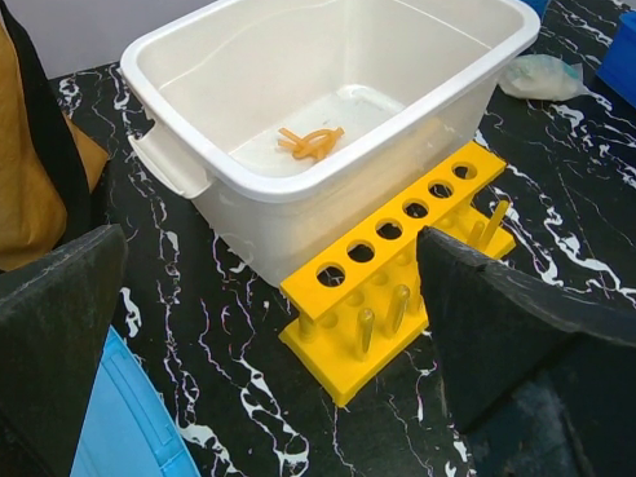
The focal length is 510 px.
The distance between the lens and the yellow tube rack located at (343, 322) is 43.3 cm.
Lining my fingers up with the blue lid takes a sideways move of 10.9 cm left.
The axial distance from the jaws to the blue lid is 1.4 cm.
The TCP must translate sideways to align with the yellow tube rack, by 6.0 cm right.
